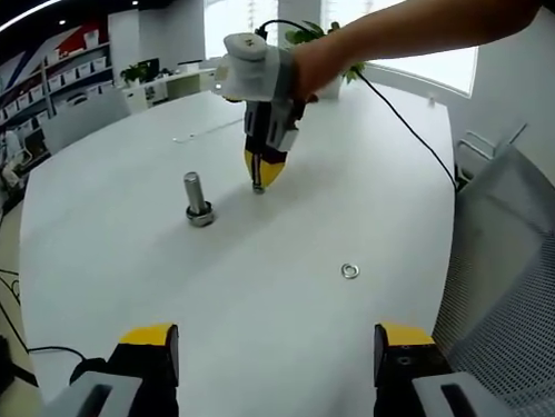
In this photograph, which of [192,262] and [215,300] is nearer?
[215,300]

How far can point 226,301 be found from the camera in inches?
7.90

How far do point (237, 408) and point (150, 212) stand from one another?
27.4cm

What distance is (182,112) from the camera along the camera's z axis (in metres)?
0.750

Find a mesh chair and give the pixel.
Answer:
(524, 266)

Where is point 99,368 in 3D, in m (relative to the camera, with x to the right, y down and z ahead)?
(-0.065, 0.058, 0.052)

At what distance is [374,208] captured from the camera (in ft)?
1.048

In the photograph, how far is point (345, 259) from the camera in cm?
24.4

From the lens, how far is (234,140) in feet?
1.664

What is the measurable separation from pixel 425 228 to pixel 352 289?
0.166 meters

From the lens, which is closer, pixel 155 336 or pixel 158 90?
pixel 155 336

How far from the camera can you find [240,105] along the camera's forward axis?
795 mm

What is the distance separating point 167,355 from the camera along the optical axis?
0.073m

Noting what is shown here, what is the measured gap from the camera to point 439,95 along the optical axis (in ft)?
6.020

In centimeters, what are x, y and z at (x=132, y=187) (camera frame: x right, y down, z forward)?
(-25.4, -4.2, 35.8)

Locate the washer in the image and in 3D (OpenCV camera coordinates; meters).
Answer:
(352,271), at (0.079, 0.065, 0.232)

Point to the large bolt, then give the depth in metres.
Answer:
(198, 199), 0.267 metres

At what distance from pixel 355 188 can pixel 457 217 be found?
200 millimetres

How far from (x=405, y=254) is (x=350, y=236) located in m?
0.073

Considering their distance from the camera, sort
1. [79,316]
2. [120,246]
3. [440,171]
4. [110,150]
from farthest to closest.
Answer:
[110,150] > [440,171] > [120,246] > [79,316]
